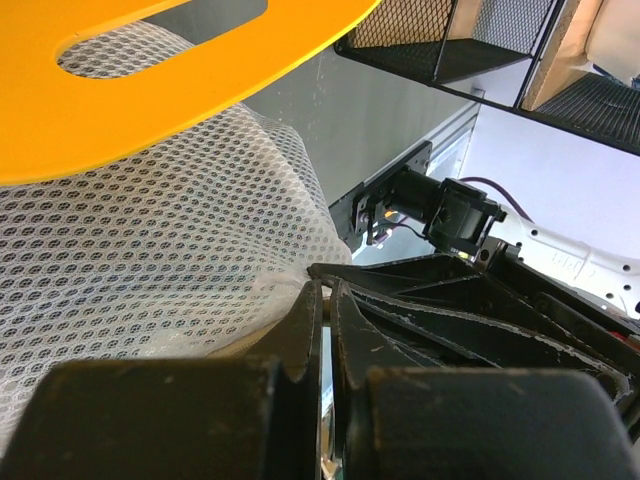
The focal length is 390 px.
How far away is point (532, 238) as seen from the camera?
45.8cm

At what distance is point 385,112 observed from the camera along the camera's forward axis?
45.7cm

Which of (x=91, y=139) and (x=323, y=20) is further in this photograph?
(x=323, y=20)

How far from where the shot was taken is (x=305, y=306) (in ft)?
0.37

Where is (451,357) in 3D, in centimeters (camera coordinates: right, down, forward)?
(5.1, 4.7, 15.7)

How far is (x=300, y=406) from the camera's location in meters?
0.05

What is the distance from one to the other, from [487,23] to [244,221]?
52.2 centimetres

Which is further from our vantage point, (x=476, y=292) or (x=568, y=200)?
(x=568, y=200)

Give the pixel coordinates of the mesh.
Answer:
[150, 270]

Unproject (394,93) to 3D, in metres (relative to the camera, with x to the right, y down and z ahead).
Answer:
(0.081, -0.172, 0.454)

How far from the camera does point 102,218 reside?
0.14 meters

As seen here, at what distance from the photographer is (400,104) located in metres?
0.48

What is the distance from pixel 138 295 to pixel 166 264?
0.02 m

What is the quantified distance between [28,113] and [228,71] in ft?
0.18

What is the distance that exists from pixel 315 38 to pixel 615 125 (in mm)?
248

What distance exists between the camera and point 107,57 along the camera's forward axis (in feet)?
0.43

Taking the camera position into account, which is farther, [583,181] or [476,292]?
[583,181]

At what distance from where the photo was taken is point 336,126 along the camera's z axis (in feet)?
1.27
